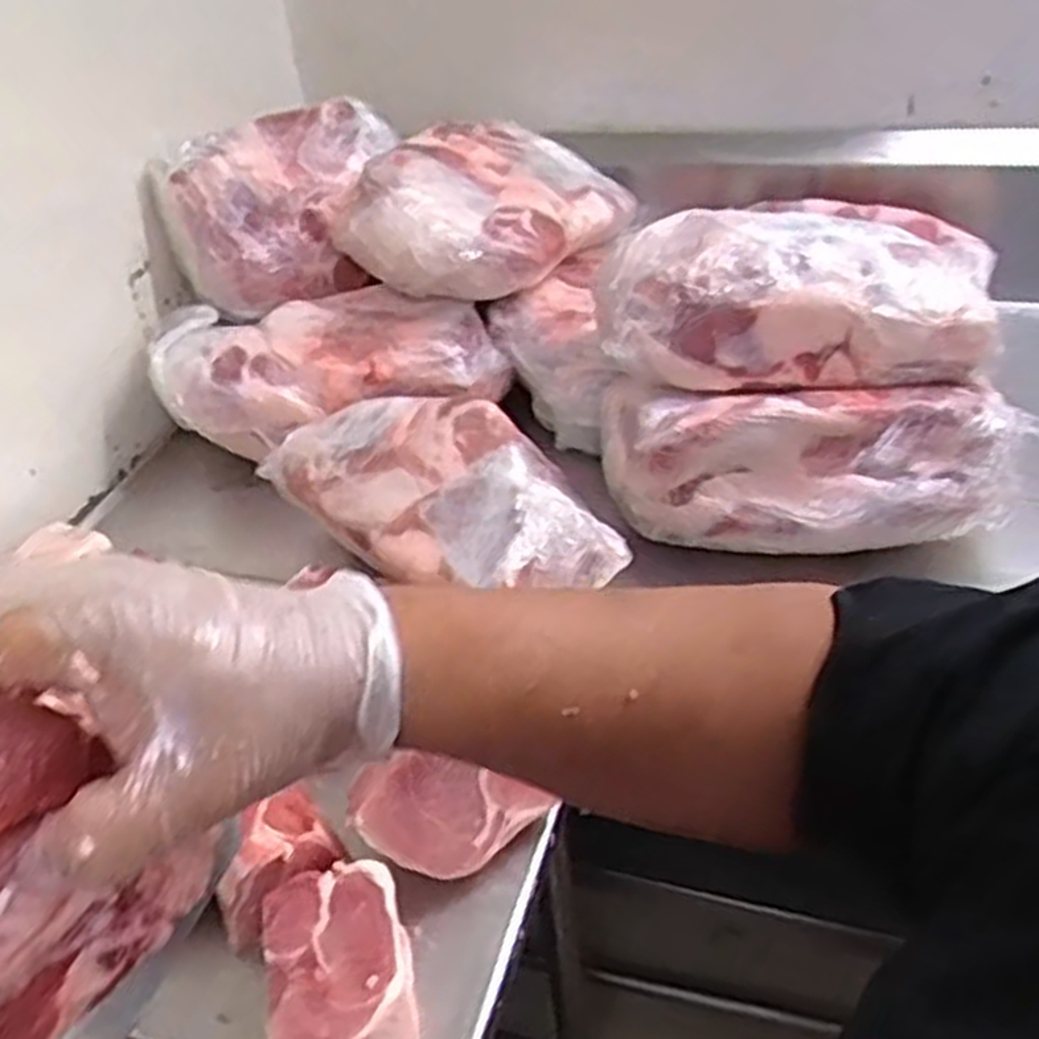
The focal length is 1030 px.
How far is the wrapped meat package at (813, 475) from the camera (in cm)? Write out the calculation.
Endpoints: (602, 464), (1016, 470)
Real span: about 38.6 cm
Span in the image = sqrt((1016 - 602)^2 + (470 - 464)^2) = 414 px
Depth = focal length * real span / span in the image = 1030 * 38.6 / 414 = 96.0 cm
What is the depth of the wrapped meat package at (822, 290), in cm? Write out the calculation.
Endpoints: (595, 300), (991, 300)
Real span: about 37.4 cm
Span in the image = 991 - 595 = 396 px
Depth = focal length * real span / span in the image = 1030 * 37.4 / 396 = 97.3 cm
